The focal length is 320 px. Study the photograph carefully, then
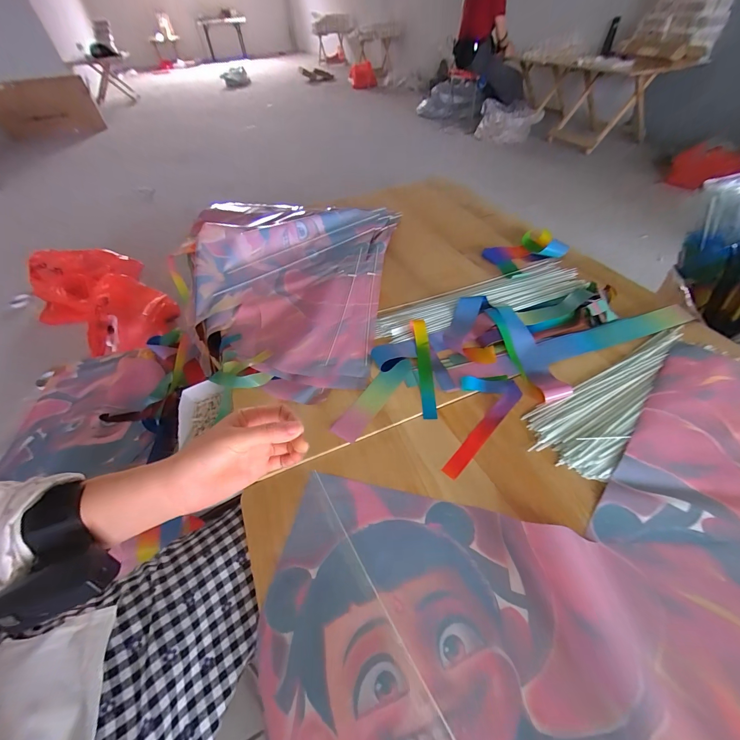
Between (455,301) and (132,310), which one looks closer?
(455,301)

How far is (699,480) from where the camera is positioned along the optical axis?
378mm

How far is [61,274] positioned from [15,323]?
0.449 meters

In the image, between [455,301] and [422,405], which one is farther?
[455,301]

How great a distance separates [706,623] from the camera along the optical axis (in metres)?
0.302

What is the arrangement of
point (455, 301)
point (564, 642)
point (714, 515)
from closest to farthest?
point (564, 642), point (714, 515), point (455, 301)

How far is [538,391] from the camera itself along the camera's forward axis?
468 mm

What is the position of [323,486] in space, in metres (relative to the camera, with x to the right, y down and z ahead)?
(-0.057, 0.144, 0.396)

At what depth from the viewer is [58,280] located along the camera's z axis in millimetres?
1415

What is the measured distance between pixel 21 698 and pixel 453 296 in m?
0.700

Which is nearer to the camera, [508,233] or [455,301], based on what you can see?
[455,301]

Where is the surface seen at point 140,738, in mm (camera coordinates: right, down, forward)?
(-188, 303, 264)

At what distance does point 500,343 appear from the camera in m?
0.525

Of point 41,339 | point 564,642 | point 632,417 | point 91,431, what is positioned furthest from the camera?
point 41,339

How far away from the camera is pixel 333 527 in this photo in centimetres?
36.3

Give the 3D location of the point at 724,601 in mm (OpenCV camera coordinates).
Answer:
(342, 224, 310)

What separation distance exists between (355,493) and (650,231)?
1.983 meters

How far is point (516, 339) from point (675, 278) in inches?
20.74

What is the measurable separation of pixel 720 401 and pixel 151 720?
2.396 ft

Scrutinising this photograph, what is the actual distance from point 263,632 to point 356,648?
90mm

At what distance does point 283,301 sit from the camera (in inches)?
24.54

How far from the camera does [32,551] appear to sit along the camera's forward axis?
242 mm

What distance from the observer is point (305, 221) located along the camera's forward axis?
758mm
